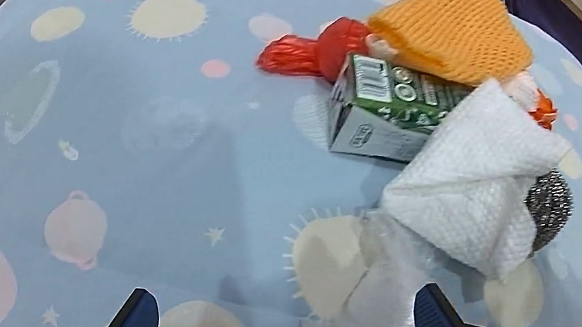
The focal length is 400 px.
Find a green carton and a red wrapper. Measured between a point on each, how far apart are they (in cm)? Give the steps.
Green carton: at (384, 106), depth ≈ 20.0 cm
Red wrapper: at (307, 50), depth ≈ 25.3 cm
Gap in the image plane ≈ 6.0 cm
Depth gap = 25.3 − 20.0 = 5.3 cm
Distance = √(gap in the image plane² + depth gap²) = √(6.0² + 5.3²) = 8.0 cm
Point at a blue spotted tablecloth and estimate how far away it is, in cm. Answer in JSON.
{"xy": [77, 125], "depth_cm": 21.4}
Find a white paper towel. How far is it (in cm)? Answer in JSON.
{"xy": [467, 190], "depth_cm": 18.5}
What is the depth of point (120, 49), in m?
0.26
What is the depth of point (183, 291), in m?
0.17
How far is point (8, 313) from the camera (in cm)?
14.8
